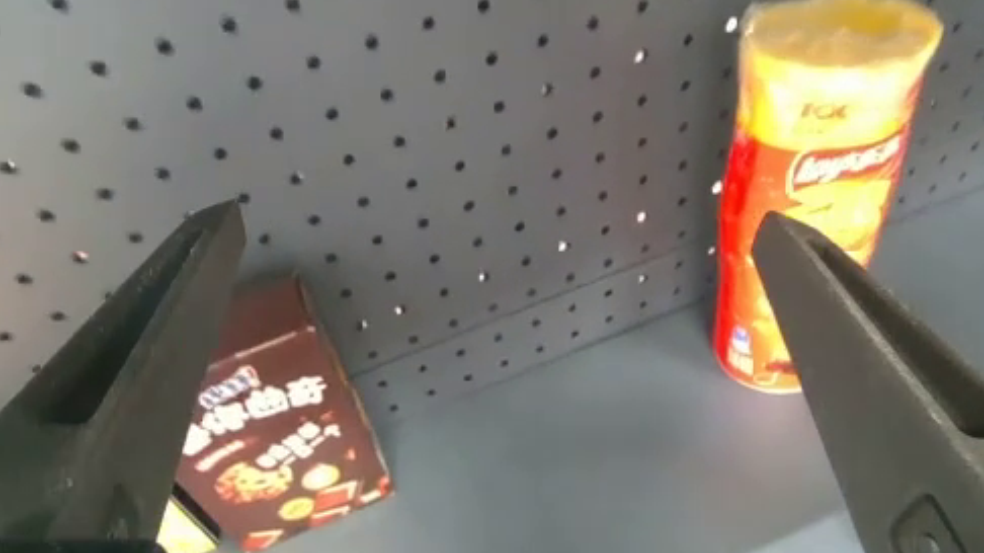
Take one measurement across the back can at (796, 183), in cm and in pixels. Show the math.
Real span ≈ 7.9 cm
Opposite edges: (728, 163), (885, 210)
Span in the image = √((885 − 728)² + (210 − 163)²) = 164 px
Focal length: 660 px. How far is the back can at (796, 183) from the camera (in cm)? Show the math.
Depth = focal length × real span ÷ span in the image = 660 × 7.9 ÷ 164 = 31.8 cm
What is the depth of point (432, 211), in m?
0.33
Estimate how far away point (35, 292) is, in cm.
28.9
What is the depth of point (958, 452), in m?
0.08
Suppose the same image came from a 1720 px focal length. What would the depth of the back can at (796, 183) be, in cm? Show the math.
Depth = focal length × real span ÷ span in the image = 1720 × 7.9 ÷ 164 = 82.9 cm
